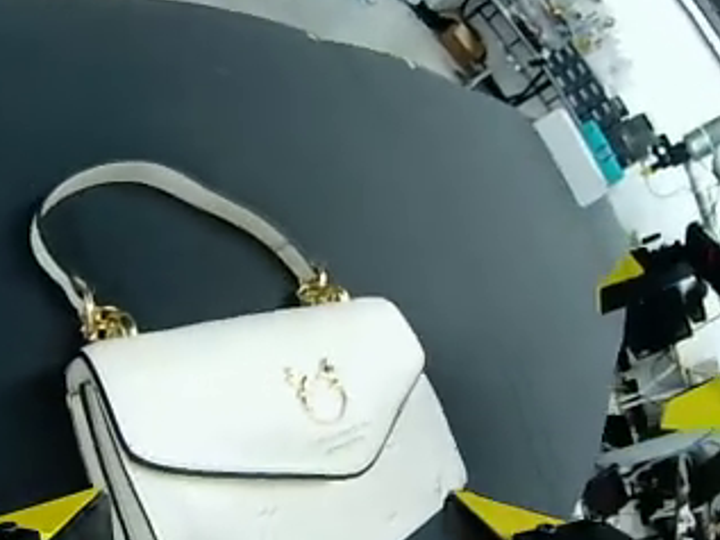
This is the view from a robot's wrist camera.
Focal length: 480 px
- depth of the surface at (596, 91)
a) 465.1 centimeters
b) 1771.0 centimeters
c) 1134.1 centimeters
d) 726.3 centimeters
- a)
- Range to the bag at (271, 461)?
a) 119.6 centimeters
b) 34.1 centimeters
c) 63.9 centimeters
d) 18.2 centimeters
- d)
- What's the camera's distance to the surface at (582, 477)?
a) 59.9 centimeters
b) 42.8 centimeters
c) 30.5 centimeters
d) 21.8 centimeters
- a)
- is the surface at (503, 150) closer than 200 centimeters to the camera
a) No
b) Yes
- b)
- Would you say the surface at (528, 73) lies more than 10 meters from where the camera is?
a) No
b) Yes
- a)
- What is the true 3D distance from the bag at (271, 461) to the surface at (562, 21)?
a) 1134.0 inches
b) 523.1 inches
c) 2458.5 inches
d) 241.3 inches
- d)
